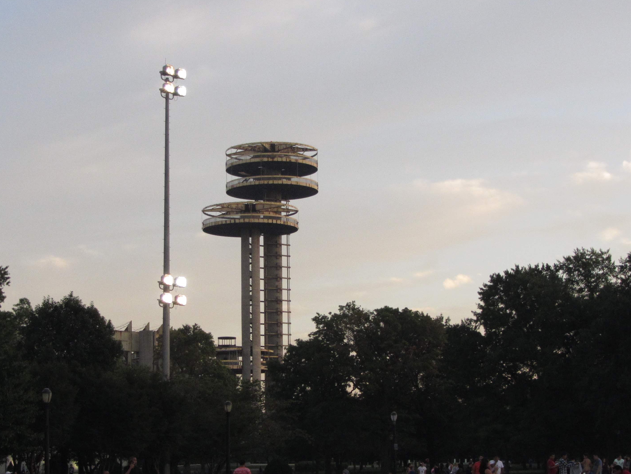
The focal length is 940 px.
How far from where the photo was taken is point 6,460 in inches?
2423

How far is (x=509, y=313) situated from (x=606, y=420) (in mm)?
13240

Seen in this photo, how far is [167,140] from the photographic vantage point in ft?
171

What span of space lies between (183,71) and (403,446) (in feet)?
131

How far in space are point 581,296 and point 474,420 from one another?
40.8ft

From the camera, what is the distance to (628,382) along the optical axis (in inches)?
2283

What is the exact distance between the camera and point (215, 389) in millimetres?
57014

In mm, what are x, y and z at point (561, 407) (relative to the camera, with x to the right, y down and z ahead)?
(17371, 12053, 66723)

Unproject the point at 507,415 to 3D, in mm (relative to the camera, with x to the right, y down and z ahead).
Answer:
(14397, 13381, 70544)

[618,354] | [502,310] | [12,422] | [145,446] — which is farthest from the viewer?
[502,310]

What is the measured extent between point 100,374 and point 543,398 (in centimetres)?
3293

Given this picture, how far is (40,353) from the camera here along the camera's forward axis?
59.3m

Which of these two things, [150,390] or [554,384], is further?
[554,384]

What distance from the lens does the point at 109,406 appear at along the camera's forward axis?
1865 inches

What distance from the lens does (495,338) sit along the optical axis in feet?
237

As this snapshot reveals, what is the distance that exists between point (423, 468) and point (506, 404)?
2125cm

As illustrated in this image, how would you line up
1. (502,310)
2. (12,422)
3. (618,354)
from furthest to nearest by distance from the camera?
(502,310), (618,354), (12,422)

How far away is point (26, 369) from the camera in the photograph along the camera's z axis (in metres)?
40.2

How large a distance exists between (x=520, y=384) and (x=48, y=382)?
129 feet

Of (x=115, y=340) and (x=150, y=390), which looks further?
(x=115, y=340)

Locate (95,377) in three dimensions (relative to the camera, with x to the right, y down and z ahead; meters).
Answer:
(-11.78, 7.53, 49.50)

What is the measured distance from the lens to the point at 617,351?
200ft

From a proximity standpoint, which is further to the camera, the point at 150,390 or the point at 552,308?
the point at 552,308
